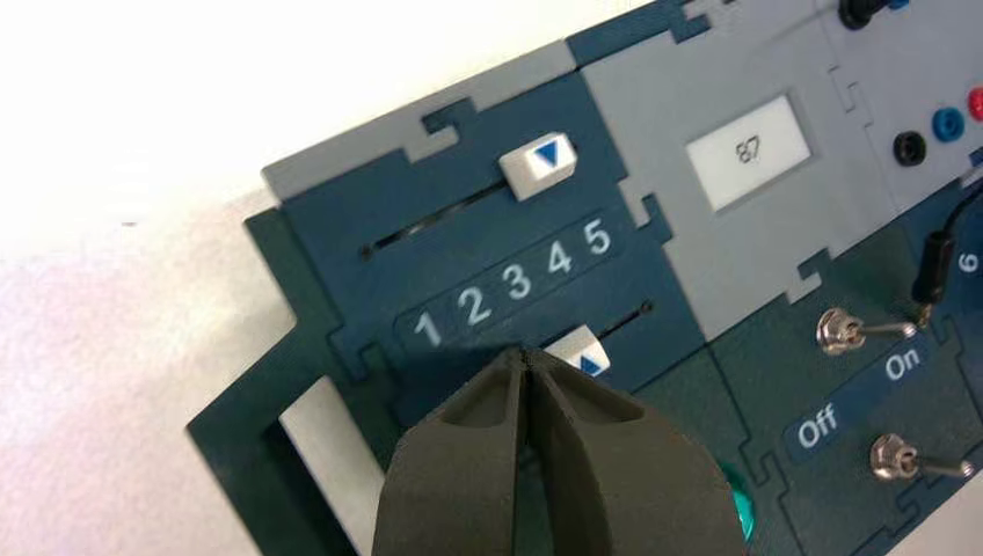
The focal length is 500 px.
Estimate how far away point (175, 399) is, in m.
0.205
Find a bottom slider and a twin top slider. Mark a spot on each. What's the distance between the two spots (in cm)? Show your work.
Bottom slider: at (583, 349), depth ≈ 14.9 cm
Twin top slider: at (539, 166), depth ≈ 13.8 cm
Offset in the image plane ≈ 5.4 cm
Depth offset = 14.9 − 13.8 = 1.1 cm
Total distance = √(offset in the image plane² + depth offset²) = √(5.4² + 1.1²) = 5.5 cm
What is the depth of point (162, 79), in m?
0.204
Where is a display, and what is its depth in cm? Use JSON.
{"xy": [750, 152], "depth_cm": 17.5}
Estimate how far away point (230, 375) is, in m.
0.210
